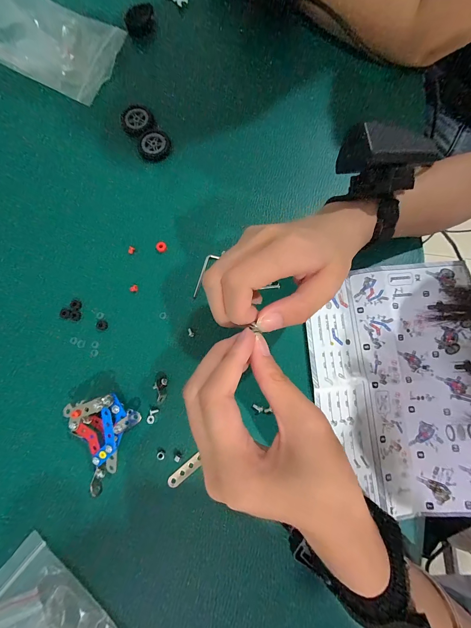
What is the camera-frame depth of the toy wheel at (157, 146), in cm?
30.7
